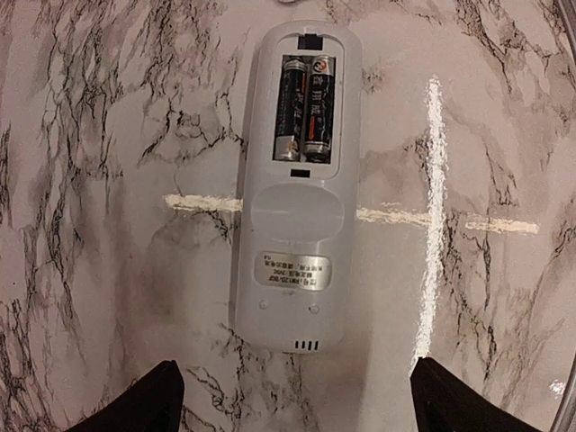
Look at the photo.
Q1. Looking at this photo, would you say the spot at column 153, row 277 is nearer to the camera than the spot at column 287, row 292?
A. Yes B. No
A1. B

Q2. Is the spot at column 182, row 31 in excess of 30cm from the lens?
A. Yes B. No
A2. B

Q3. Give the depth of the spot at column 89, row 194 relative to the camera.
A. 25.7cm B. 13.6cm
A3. B

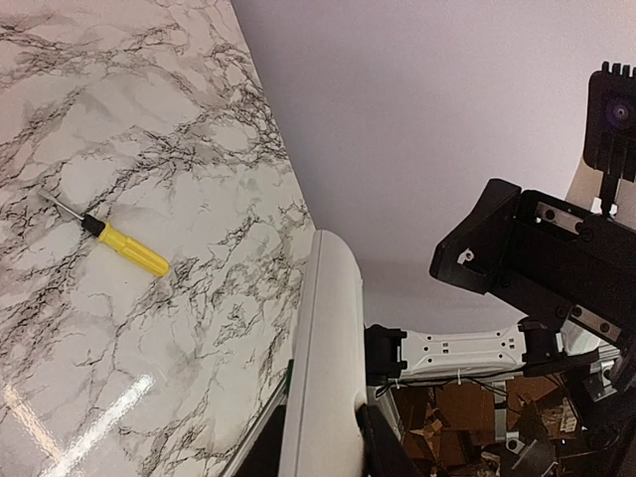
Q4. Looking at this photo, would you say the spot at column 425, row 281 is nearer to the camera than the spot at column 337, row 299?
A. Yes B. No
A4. B

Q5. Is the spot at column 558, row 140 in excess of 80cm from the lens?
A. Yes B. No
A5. B

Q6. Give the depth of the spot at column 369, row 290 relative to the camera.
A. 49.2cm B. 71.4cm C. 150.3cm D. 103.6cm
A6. B

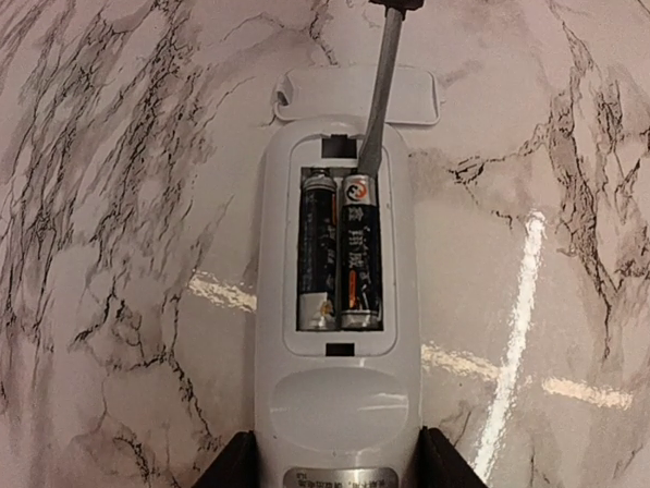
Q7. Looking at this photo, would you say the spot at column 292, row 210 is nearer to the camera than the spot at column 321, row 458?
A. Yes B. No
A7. B

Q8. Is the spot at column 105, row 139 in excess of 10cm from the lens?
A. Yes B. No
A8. A

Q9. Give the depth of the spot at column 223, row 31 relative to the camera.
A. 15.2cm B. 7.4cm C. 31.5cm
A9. A

